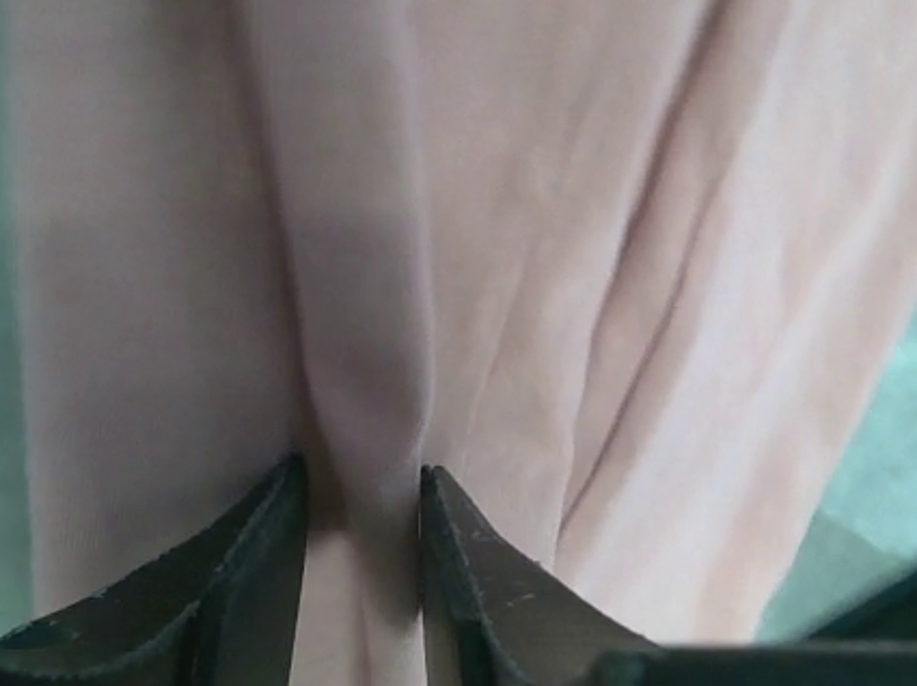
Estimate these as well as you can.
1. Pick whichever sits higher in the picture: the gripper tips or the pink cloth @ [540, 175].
the pink cloth @ [540, 175]
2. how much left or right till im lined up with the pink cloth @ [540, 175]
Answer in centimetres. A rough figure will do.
right: 3 centimetres
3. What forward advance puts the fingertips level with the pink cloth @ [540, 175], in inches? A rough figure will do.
2 inches
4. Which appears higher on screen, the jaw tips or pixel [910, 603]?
the jaw tips
